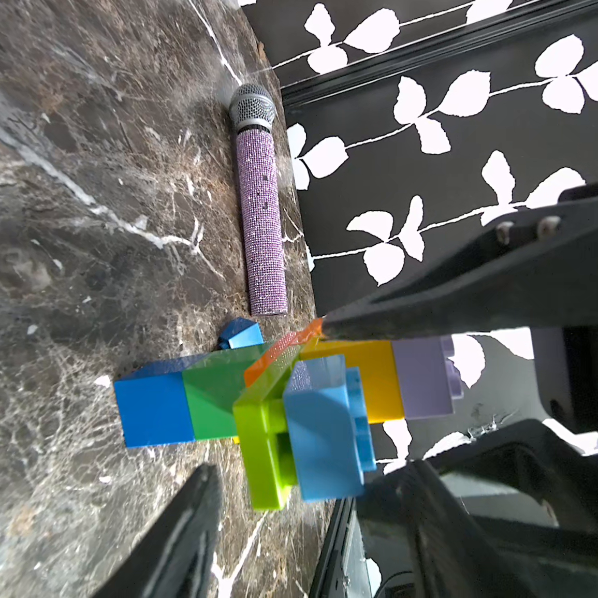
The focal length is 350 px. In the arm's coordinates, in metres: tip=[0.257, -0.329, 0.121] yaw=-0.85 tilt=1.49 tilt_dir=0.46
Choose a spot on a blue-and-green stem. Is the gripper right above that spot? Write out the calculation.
Blue-and-green stem: pixel (151, 413)
Spot straight below the gripper: (306, 475)
Error right in the image ≈ 0.031 m (measured in the arm's xy plane; from this camera angle, the point appears left of the landing spot)
Error up in the image ≈ 0.047 m
Image right, in the arm's axes = (cos(yaw), sin(yaw)) = (cos(-0.85), sin(-0.85)) = (0.660, -0.751)
Image up, in the arm's axes = (-sin(yaw), cos(yaw)) = (0.751, 0.660)
Move = error right · image right + error up · image up = 0.031 · (0.660, -0.751) + 0.047 · (0.751, 0.660) = (0.056, 0.008) m
Target = tip + move = (0.257, -0.329) + (0.056, 0.008) = (0.313, -0.321) m
Distance to move = √(0.056² + 0.008²) = 0.057 m
Lined up (within 0.02 m)? 0.057 ≥ 0.02, so no
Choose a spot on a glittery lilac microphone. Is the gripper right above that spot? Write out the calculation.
Glittery lilac microphone: pixel (262, 213)
Spot straight below the gripper: (306, 475)
Error right in the image ≈ 0.073 m (measured in the arm's xy plane; from this camera angle, the point appears left of the landing spot)
Error up in the image ≈ 0.265 m
Image right, in the arm's axes = (cos(yaw), sin(yaw)) = (cos(-0.85), sin(-0.85)) = (0.660, -0.751)
Image up, in the arm's axes = (-sin(yaw), cos(yaw)) = (0.751, 0.660)
Move = error right · image right + error up · image up = 0.073 · (0.660, -0.751) + 0.265 · (0.751, 0.660) = (0.247, 0.120) m
Target = tip + move = (0.257, -0.329) + (0.247, 0.120) = (0.504, -0.209) m
Distance to move = √(0.247² + 0.120²) = 0.275 m
Lined up (within 0.02 m)? 0.275 ≥ 0.02, so no
